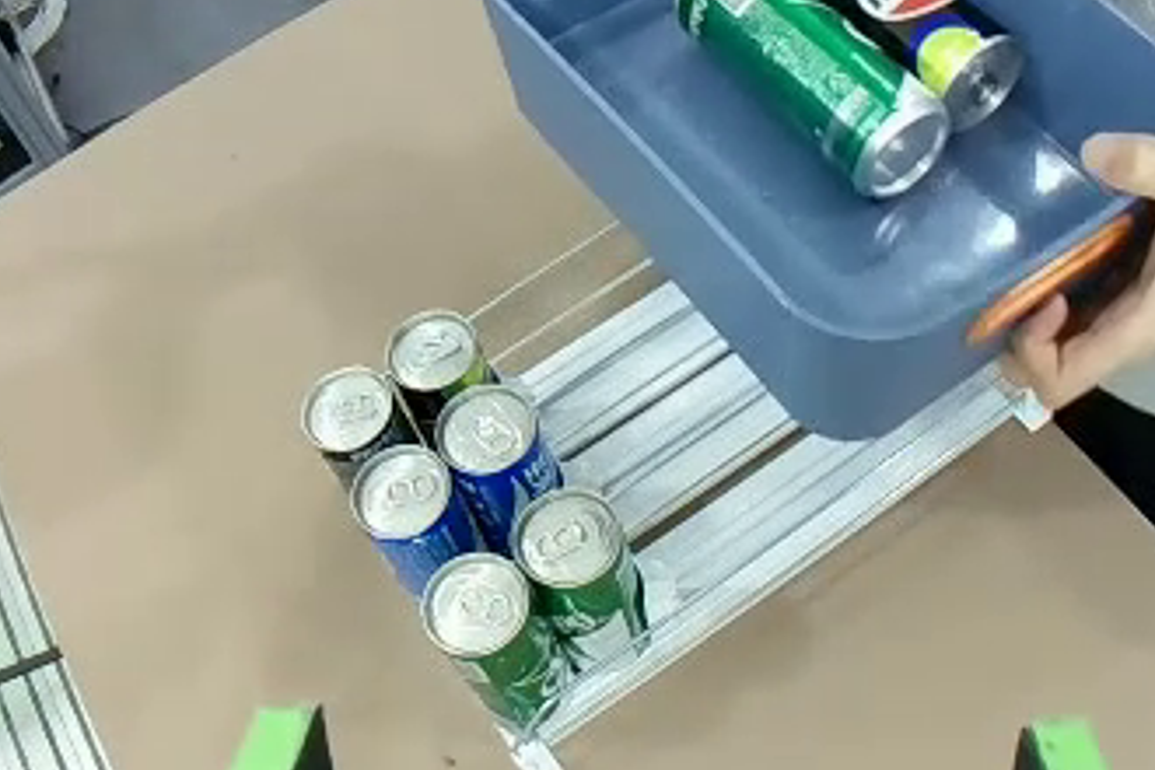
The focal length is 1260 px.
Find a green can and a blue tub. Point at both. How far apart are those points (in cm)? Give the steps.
Green can: at (484, 624), depth ≈ 57.7 cm
Blue tub: at (880, 348), depth ≈ 43.6 cm
Offset across the image ≈ 20.0 cm
Depth offset = 57.7 − 43.6 = 14.1 cm
Total distance = √(offset across the image² + depth offset²) = √(20.0² + 14.1²) = 24.5 cm
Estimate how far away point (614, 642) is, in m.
0.671
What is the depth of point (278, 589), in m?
0.755
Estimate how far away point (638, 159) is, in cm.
48.4
